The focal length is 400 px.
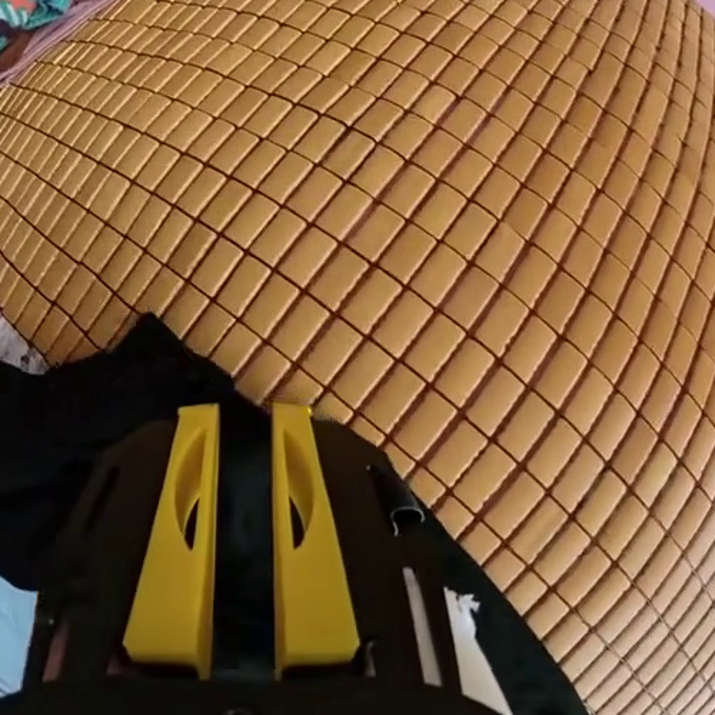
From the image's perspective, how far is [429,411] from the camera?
0.211 metres

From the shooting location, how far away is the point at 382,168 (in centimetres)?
23.2

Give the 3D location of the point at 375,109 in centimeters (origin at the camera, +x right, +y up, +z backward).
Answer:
(2.0, 15.8, -23.8)

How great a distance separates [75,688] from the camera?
3.2cm

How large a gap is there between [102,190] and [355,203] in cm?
17.8

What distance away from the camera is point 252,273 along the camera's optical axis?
0.726 ft

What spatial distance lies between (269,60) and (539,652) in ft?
1.357

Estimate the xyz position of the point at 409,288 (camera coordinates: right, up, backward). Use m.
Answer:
(0.029, 0.037, -0.221)

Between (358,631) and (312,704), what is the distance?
0.017 meters

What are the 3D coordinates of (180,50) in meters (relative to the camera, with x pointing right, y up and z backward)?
(-0.120, 0.253, -0.252)

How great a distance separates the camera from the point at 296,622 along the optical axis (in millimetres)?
57

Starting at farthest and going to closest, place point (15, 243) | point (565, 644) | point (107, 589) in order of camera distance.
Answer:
point (15, 243) → point (565, 644) → point (107, 589)

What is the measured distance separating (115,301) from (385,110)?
8.38 inches

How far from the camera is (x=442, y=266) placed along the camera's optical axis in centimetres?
22.3

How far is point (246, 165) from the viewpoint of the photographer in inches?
9.13

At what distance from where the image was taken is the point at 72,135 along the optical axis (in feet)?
0.802

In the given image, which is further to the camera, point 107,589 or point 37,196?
point 37,196

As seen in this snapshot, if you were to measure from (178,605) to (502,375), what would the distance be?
0.641ft

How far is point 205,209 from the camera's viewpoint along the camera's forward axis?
0.753ft

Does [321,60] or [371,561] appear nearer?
[371,561]

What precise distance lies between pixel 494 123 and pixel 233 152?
168 millimetres

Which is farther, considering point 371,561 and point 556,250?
point 556,250

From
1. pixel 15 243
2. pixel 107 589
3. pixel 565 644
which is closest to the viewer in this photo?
pixel 107 589
